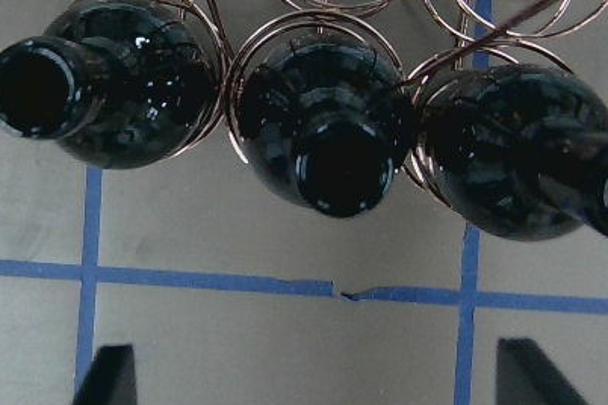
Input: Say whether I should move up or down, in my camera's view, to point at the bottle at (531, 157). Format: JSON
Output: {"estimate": "up"}
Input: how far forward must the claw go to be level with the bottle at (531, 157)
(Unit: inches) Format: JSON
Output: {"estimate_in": 3.4}
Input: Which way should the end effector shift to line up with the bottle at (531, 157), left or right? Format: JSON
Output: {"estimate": "right"}
